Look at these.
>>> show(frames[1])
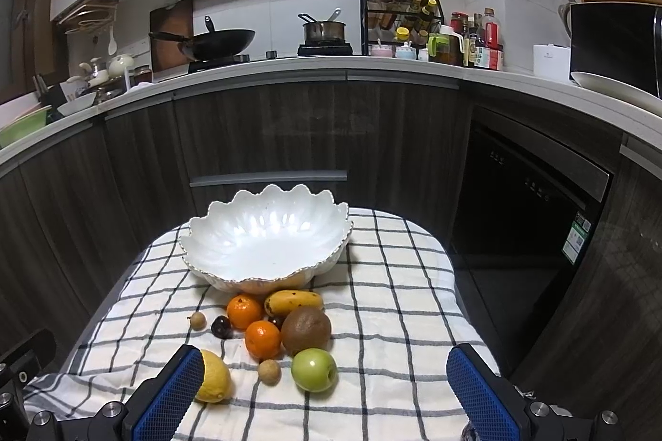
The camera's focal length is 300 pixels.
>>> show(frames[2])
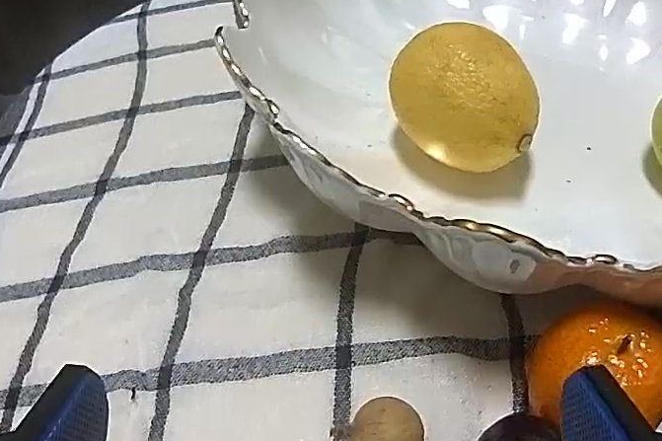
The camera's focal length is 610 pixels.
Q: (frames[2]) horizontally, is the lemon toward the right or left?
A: right
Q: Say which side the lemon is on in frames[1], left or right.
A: left
